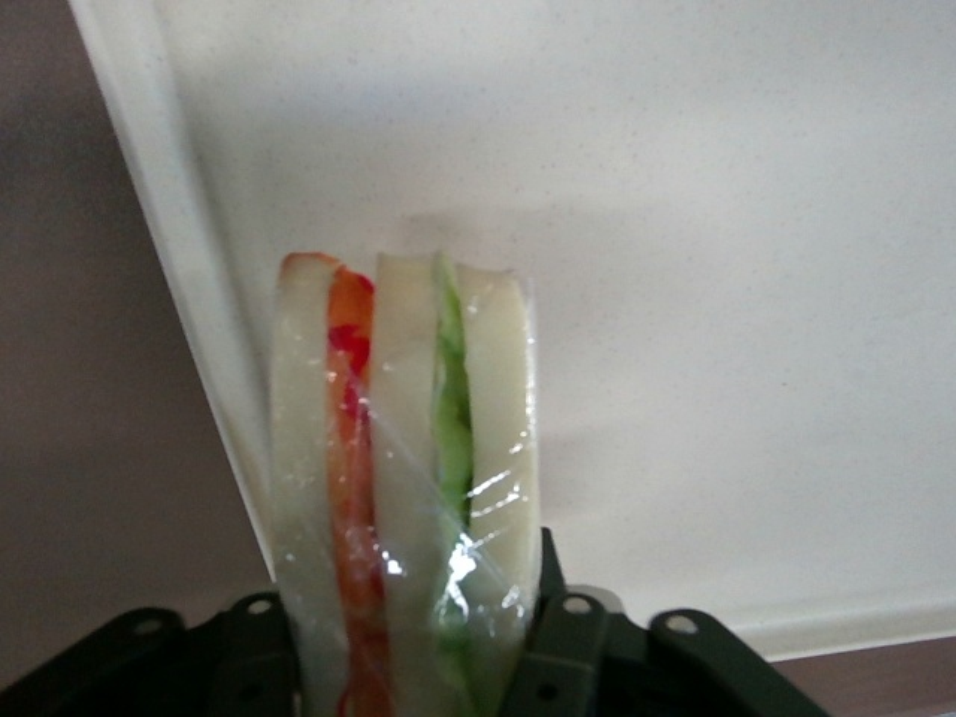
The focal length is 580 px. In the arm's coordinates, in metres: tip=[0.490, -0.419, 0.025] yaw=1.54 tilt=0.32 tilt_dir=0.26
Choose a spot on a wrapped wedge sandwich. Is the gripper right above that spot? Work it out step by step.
Wrapped wedge sandwich: at (405, 478)
Spot straight below the gripper: (435, 492)
Gap right in the image: about -0.006 m
Gap up in the image: about 0.057 m
Image right, in the arm's axes = (cos(yaw), sin(yaw)) = (cos(1.54), sin(1.54)) = (0.031, 1.000)
Image up, in the arm's axes = (-sin(yaw), cos(yaw)) = (-1.000, 0.031)
Move = gap right * image right + gap up * image up = -0.006 * (0.031, 1.000) + 0.057 * (-1.000, 0.031) = (-0.057, -0.004) m
Goal = tip + move = (0.490, -0.419) + (-0.057, -0.004) = (0.433, -0.423) m
Length of the move = sqrt((-0.057)^2 + (-0.004)^2) = 0.057 m
Lined up (within 0.02 m)? 0.057 >= 0.02, so no
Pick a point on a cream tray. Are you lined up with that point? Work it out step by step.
Cream tray: at (672, 224)
Spot straight below the gripper: (435, 492)
Gap right in the image: about 0.066 m
Gap up in the image: about 0.084 m
Image right, in the arm's axes = (cos(yaw), sin(yaw)) = (cos(1.54), sin(1.54)) = (0.031, 1.000)
Image up, in the arm's axes = (-sin(yaw), cos(yaw)) = (-1.000, 0.031)
Move = gap right * image right + gap up * image up = 0.066 * (0.031, 1.000) + 0.084 * (-1.000, 0.031) = (-0.082, 0.069) m
Goal = tip + move = (0.490, -0.419) + (-0.082, 0.069) = (0.408, -0.350) m
Length of the move = sqrt((-0.082)^2 + 0.069^2) = 0.107 m
Lined up (within 0.02 m)? 0.107 >= 0.02, so no
